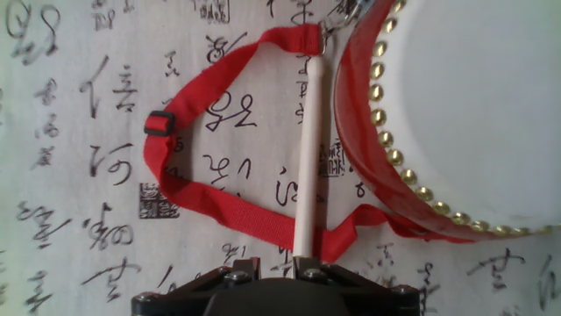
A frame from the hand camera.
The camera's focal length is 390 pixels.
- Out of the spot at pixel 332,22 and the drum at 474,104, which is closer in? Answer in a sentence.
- From the camera's viewpoint, the closer of the spot at pixel 332,22 and the drum at 474,104 is the drum at 474,104.
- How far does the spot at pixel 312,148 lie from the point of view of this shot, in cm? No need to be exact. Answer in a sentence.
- The scene depth at the spot at pixel 312,148 is 32 cm.
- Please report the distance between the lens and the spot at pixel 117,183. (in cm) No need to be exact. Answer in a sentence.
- The scene depth at the spot at pixel 117,183 is 31 cm.
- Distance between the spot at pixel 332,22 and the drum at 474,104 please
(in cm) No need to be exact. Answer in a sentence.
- Going straight from the spot at pixel 332,22 to the drum at 474,104 covers 15 cm.
